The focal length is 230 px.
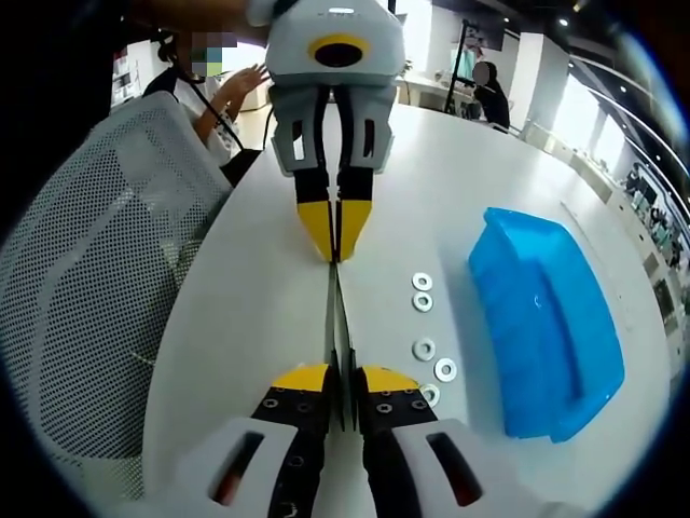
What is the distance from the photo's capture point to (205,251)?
17.2cm

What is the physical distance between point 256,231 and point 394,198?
0.464ft

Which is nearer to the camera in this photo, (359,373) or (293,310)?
(359,373)

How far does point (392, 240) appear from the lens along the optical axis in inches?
7.47

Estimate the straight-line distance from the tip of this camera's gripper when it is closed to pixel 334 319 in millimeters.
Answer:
33

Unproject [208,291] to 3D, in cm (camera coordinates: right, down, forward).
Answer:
(-10.3, 2.1, 14.8)

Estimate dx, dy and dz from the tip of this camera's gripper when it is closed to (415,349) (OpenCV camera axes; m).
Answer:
(0.039, -0.009, 0.005)

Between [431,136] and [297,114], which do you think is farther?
[431,136]

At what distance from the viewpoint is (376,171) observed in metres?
0.14

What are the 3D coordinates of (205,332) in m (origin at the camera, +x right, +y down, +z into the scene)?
(-0.095, 0.047, 0.128)

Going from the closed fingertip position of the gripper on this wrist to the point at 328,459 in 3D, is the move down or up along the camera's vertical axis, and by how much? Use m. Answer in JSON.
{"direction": "down", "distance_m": 0.042}

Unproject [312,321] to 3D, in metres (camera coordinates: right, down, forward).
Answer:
(-0.022, 0.036, 0.141)

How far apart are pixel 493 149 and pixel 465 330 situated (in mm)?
487

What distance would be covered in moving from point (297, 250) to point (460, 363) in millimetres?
145

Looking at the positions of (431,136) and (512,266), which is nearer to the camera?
(512,266)

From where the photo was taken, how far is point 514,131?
150.7 cm

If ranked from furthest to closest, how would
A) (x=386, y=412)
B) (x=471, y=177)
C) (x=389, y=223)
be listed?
1. (x=471, y=177)
2. (x=389, y=223)
3. (x=386, y=412)

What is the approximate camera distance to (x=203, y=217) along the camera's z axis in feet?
0.68

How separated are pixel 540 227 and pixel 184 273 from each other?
33.4 centimetres

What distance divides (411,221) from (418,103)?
247.5 cm

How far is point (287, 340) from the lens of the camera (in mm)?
131

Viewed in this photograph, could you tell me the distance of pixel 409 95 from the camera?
5.818 ft

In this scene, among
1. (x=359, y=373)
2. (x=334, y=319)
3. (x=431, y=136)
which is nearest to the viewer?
(x=359, y=373)

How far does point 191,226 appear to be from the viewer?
0.633ft

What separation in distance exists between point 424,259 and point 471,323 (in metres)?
0.06

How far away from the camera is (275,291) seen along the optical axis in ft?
0.50

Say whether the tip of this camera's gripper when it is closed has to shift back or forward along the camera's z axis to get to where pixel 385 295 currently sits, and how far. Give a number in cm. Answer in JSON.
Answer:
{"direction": "forward", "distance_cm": 3.0}
